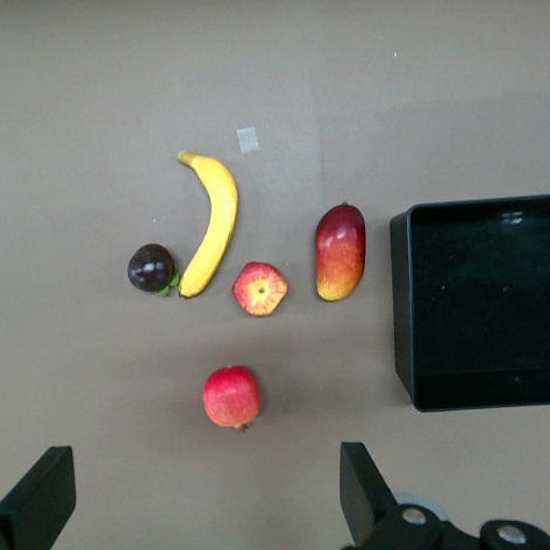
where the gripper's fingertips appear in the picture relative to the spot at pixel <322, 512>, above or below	above
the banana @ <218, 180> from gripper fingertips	445 millimeters
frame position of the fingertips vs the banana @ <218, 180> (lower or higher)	lower
